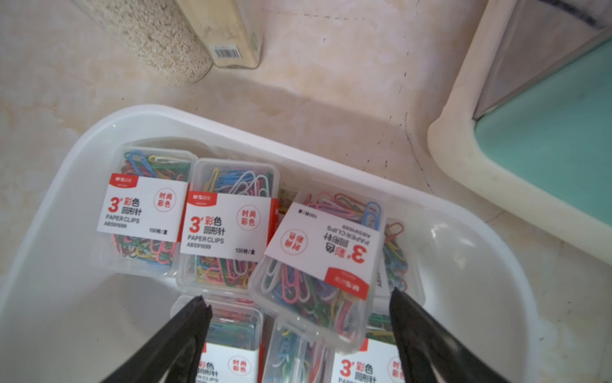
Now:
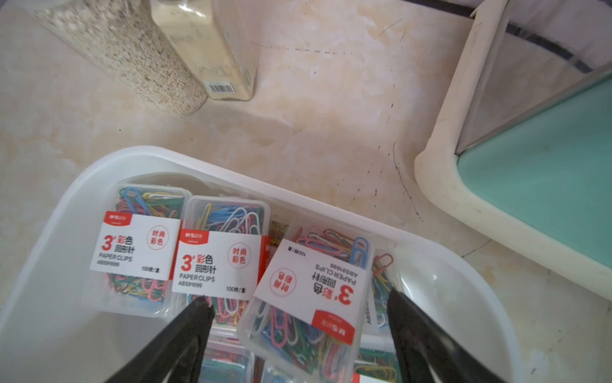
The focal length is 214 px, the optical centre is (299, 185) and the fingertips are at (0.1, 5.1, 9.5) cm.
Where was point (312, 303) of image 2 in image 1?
[324, 261]
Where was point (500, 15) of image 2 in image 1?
out of view
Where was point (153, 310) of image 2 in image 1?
[161, 272]
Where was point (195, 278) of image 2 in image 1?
[203, 240]
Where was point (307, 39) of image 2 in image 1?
[317, 4]
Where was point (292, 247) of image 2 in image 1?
[302, 209]
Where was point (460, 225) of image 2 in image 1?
[472, 196]
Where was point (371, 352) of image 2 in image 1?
[379, 318]
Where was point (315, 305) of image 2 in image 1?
[327, 263]
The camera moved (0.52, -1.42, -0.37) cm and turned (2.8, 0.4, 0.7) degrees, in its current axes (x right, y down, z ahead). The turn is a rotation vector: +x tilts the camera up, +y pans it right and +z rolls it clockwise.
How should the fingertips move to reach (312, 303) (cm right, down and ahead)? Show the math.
In image 1: (324, 261)
Lens distortion: small
Without the rotation = (324, 261) rotated by (-2.8, -0.4, -0.7) degrees = (324, 273)
Disparity in y = 273 - 303 = -30 px
Pixels from centre = 273 - 185 = 88 px
Depth = (focal length * move down - pixels from centre * move ahead) / disparity = (214 * (-1.42) - 88 * (-0.37)) / (-30) = (-303.88 - (-32.56)) / (-30) = -271.32 / (-30) = 9.0 cm
Right of the camera ≈ 0.6 cm
Down from the camera ≈ 4.7 cm
Offset = (right, down, depth) - fingertips = (0.6, 4.7, 9.0) - (0.1, 5.1, 9.5) = (0.5, -0.4, -0.5) cm
If I closed now, would that point be between the fingertips? yes
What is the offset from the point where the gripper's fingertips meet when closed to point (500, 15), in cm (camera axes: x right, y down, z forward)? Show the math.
In image 1: out of view, so can't triangulate
Estimated depth ≈ 16.2 cm
Right of the camera ≈ 15.3 cm
Down from the camera ≈ -12.0 cm
Offset = (right, down, depth) - fingertips = (15.3, -12.0, 16.2) - (0.1, 5.1, 9.5) = (15.2, -17.1, 6.7) cm
If I closed now, would that point be between the fingertips? no
